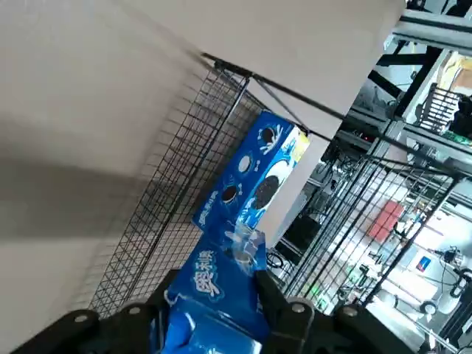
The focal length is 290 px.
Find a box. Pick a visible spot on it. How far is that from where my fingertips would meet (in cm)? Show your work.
Where the fingertips would meet: at (221, 278), depth ≈ 15.6 cm
Box: at (274, 145), depth ≈ 34.4 cm
Forward = object depth − fingertip depth = 34.4 − 15.6 = 18.8 cm
Right of the fingertips ≈ 5.4 cm
Down from the fingertips ≈ -9.4 cm
Distance = √(forward² + right² + down²) = √(18.8² + 5.4² + (-9.4)²) = 21.7 cm
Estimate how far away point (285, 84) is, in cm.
39.0
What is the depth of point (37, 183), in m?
0.218
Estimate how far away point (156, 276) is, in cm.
39.7
